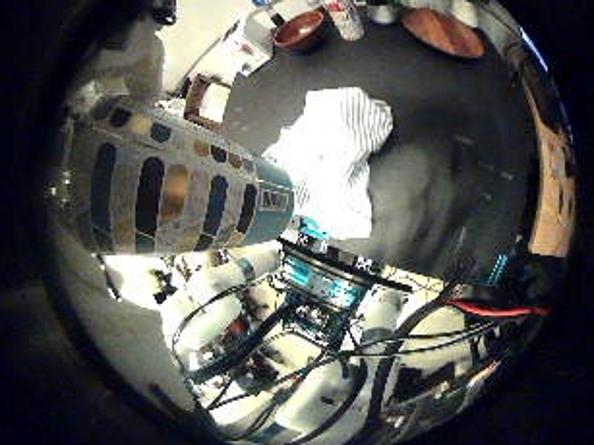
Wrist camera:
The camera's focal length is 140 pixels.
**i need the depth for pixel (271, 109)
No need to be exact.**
It's about 0.39 meters away.

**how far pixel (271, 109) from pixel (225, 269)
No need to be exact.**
roughly 0.54 meters

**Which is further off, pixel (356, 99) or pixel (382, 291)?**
The farther one is pixel (382, 291).

